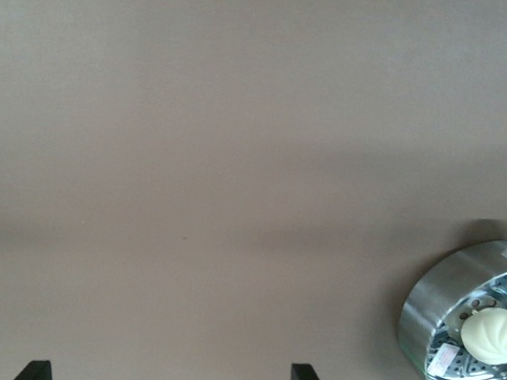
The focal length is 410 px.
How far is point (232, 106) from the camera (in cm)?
47.6
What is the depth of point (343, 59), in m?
0.46
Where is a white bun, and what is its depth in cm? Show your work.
Position in the image: (494, 334)
Opposite edges: (494, 308), (494, 364)
Apparent size = 364 − 308 = 56 px
True size ≈ 7.7 cm
Distance from the camera = focal length × true size / apparent size = 410 × 7.7 / 56 = 56.4 cm
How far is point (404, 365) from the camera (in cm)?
60.5
